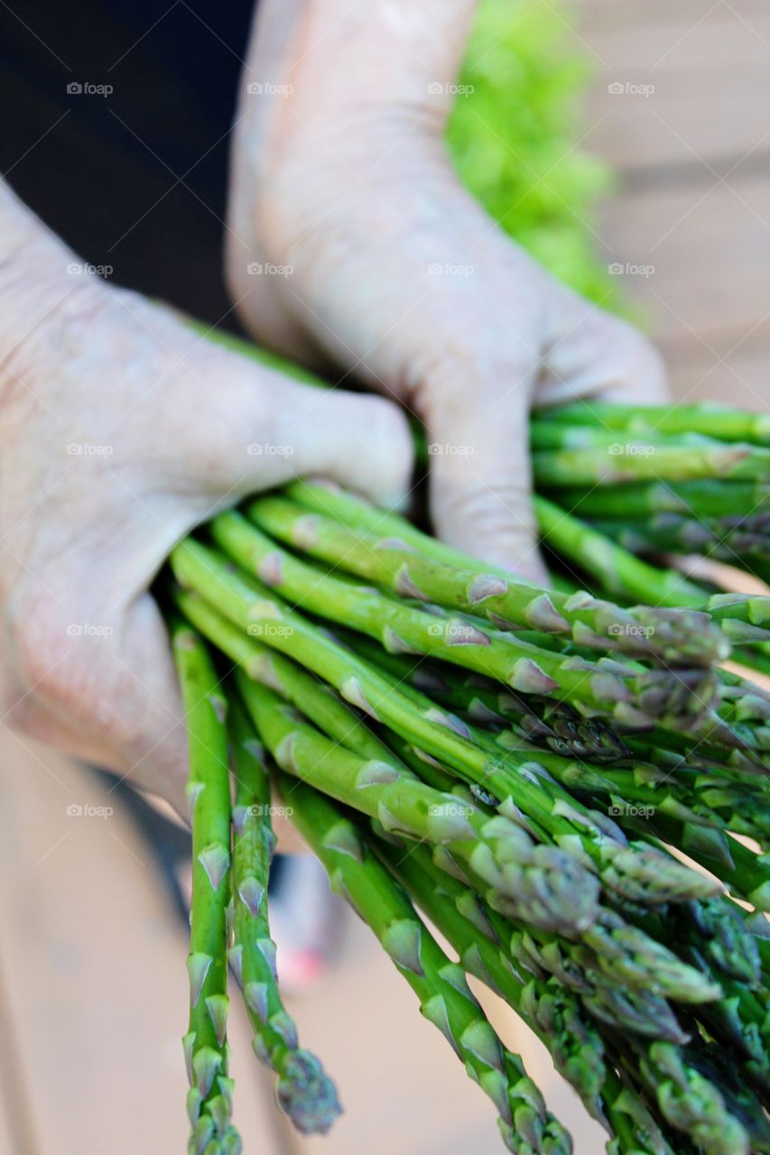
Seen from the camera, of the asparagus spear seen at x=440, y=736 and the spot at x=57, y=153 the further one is the spot at x=57, y=153.
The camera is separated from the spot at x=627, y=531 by 47.2 cm.
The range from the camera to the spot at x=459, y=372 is 45.9 cm.
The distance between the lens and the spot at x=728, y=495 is 44.4 cm.
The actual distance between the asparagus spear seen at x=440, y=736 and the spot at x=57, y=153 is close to 27.6 cm.
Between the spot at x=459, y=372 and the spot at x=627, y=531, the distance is 7.2 cm.
